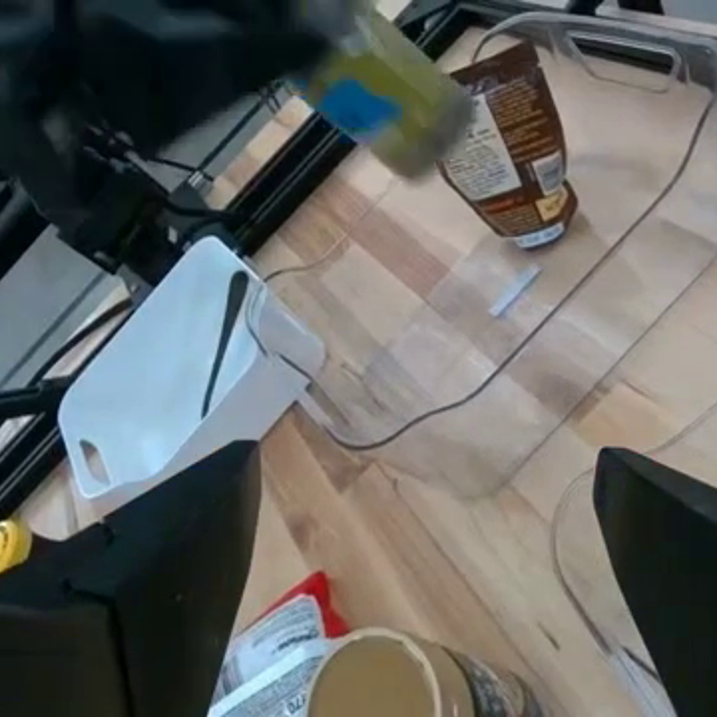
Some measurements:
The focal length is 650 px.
In this photo, the way the brown packet located at (508, 138) must go, left or right, to reach the jar located at (381, 90) is left.
Along the camera's depth axis, the brown packet located at (508, 138) relative to the jar located at (381, 90) is farther.
